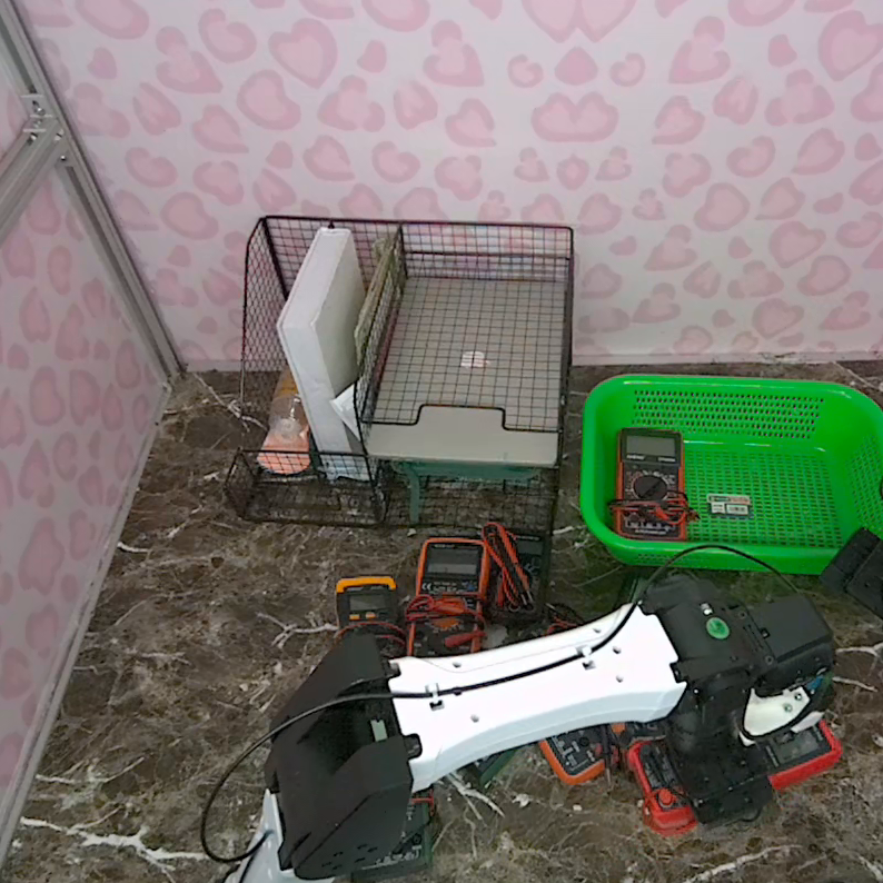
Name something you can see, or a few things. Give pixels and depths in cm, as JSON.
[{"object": "black wire mesh rack", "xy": [396, 371], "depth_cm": 106.4}, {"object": "grey tray on rack", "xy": [456, 357], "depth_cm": 108.1}]
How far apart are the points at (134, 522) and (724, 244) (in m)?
0.857
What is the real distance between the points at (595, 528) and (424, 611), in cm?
21.3
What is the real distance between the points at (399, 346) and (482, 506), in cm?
23.7
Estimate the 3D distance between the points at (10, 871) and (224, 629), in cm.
29.4
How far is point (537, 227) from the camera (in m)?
1.059
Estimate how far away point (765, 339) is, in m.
1.251
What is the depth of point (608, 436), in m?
1.098
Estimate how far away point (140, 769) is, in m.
0.867
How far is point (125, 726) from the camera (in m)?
0.897
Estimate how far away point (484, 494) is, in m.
1.089
